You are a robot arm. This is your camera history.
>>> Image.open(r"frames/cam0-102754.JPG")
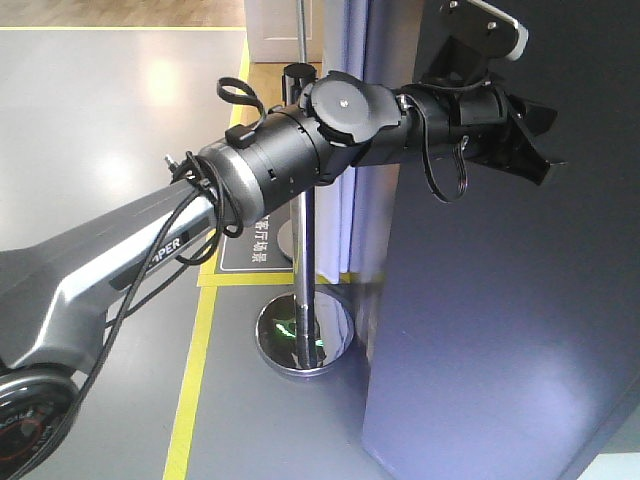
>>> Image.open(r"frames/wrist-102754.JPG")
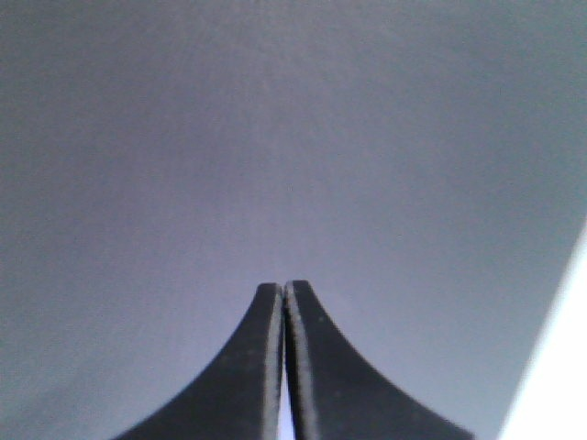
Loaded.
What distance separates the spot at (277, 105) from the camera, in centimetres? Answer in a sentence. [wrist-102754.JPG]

Measured from the camera, the spot at (277, 105) is 19.7 centimetres away.

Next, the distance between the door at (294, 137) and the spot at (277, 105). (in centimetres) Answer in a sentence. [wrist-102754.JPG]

The door at (294, 137) and the spot at (277, 105) are 1.7 centimetres apart.

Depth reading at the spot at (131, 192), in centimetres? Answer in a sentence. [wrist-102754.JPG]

The spot at (131, 192) lies at roughly 18.7 centimetres from the camera.

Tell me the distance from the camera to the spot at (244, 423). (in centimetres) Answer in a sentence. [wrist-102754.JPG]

The spot at (244, 423) has a depth from the camera of 6.0 centimetres.

